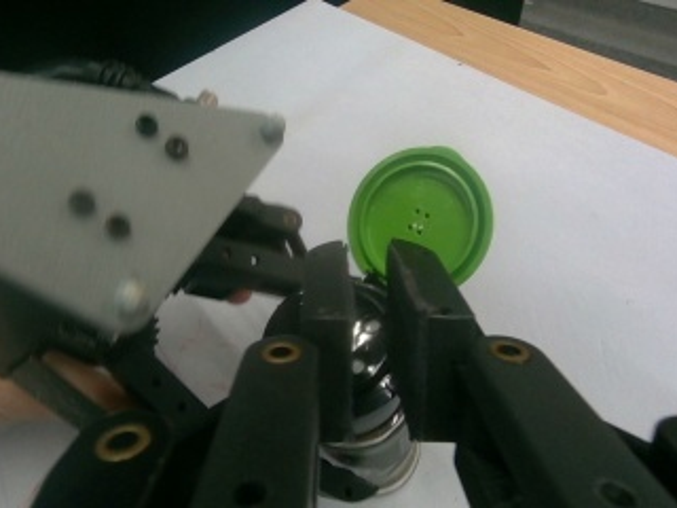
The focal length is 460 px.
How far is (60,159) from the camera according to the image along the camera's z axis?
0.060 metres

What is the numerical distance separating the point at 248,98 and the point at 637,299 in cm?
30.1

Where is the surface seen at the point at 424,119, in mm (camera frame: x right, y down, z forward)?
(60, -94, 325)

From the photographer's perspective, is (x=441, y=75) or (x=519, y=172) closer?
(x=519, y=172)

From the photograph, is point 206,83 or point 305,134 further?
point 206,83

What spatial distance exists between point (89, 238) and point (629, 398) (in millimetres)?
217

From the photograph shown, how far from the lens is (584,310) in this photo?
0.224 metres

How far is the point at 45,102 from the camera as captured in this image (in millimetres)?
60

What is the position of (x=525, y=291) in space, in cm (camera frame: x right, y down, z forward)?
(9.4, 1.9, 23.5)

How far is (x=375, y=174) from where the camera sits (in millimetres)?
130

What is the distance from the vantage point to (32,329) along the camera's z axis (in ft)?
0.298

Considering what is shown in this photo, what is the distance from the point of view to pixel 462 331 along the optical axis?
3.53 inches

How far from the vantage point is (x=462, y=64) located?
35.5 cm

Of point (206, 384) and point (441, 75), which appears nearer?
point (206, 384)

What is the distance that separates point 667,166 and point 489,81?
0.426ft

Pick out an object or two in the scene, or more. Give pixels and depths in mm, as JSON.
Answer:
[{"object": "green lid", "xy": [422, 212], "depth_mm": 129}]

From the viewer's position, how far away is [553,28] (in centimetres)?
128.3
